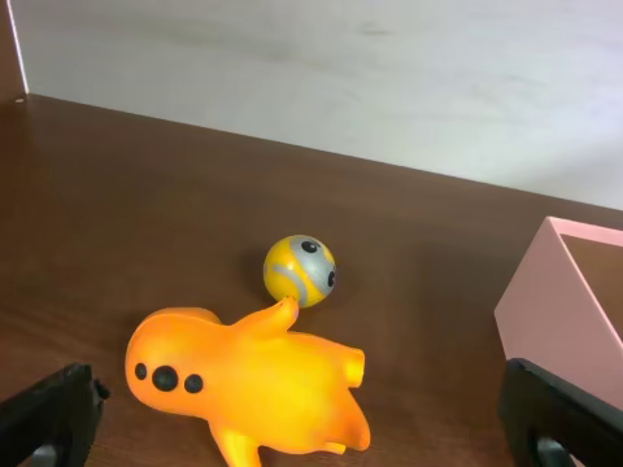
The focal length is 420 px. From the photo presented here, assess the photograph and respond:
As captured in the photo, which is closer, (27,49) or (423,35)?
(423,35)

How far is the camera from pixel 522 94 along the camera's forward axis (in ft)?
1.75

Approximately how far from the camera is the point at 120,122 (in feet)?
1.96

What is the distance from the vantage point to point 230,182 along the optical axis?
1.634 ft

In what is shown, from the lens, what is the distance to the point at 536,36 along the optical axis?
1.639 feet

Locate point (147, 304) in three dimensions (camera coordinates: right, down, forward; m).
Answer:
(-0.127, 0.055, 0.322)

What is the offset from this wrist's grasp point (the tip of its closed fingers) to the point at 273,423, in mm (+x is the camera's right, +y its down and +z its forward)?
(-17, 63, 119)

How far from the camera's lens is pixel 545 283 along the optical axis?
0.30 meters

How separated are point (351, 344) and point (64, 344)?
20.2 cm

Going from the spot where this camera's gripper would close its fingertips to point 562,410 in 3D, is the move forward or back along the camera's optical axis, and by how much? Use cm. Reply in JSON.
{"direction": "back", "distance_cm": 2.1}

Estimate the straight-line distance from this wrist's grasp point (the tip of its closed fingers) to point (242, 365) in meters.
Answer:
0.13

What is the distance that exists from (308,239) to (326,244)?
0.324ft

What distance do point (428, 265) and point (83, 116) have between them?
0.52 m

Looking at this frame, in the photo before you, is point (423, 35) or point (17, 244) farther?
point (423, 35)

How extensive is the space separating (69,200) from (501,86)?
521mm

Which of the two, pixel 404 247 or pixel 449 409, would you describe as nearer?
pixel 449 409

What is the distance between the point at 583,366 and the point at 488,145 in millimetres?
397

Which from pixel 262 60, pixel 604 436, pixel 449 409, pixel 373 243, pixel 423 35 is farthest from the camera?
pixel 262 60

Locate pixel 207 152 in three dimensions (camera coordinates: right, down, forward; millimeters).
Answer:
(-139, -107, 556)

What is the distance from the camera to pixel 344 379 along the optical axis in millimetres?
229

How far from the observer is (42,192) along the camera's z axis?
0.43 meters

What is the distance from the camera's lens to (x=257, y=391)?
21.2 cm

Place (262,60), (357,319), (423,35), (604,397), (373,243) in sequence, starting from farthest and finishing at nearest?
(262,60)
(423,35)
(373,243)
(357,319)
(604,397)

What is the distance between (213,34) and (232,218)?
283mm

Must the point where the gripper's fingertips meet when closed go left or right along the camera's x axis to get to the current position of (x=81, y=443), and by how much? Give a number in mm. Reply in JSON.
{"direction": "left", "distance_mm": 46}

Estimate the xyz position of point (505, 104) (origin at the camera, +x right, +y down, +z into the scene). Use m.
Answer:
(0.249, -0.166, 0.543)

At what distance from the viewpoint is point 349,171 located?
56.6 centimetres
